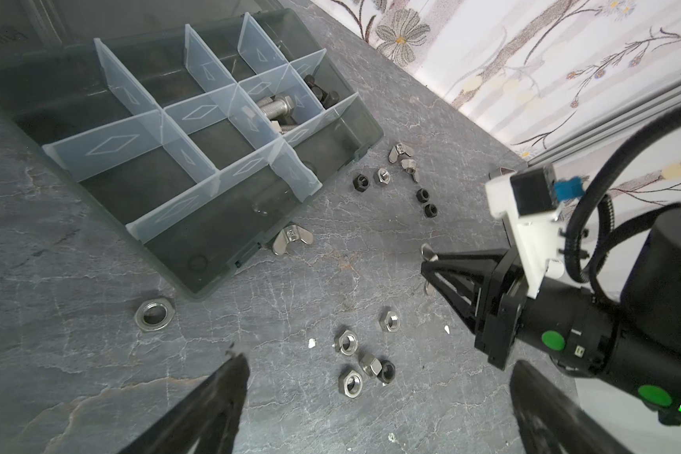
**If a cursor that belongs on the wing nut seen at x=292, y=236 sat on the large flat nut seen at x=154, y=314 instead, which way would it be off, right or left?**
left

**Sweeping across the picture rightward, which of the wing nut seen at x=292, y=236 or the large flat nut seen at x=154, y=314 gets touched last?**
the wing nut

